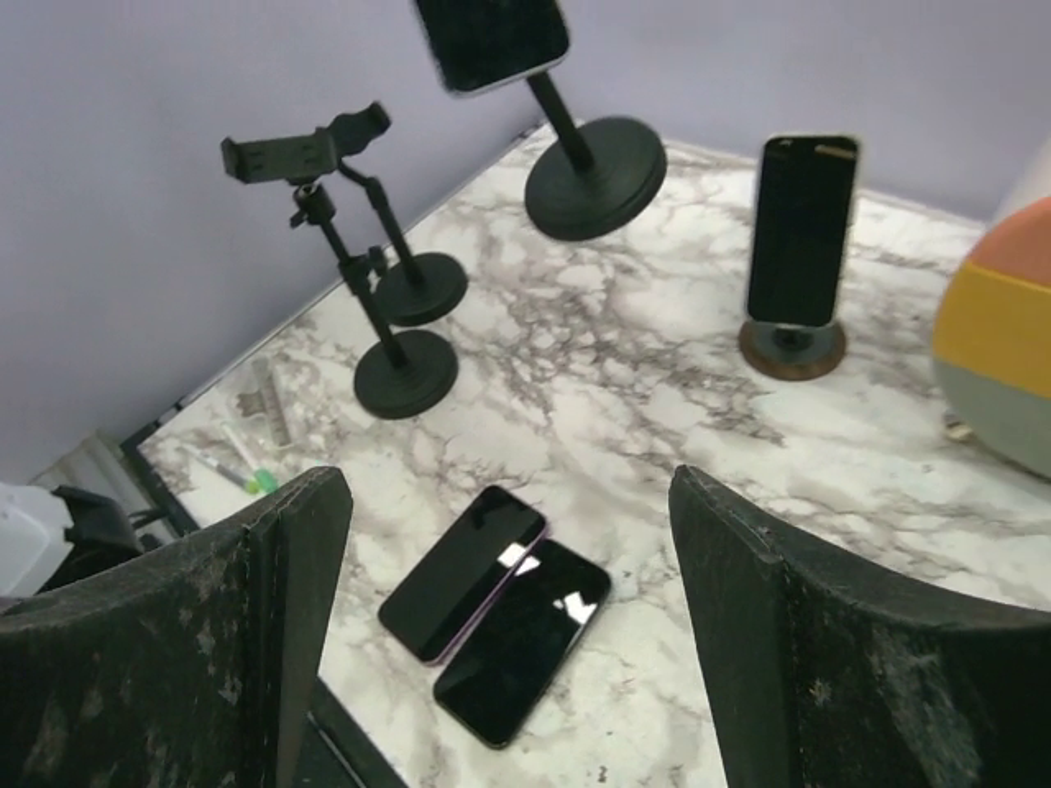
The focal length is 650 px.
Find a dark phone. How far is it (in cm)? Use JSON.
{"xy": [805, 201], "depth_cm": 49.4}
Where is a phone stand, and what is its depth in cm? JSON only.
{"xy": [596, 179], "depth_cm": 38.9}
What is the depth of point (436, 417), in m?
0.633
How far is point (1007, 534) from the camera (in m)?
0.447
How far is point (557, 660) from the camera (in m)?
0.455
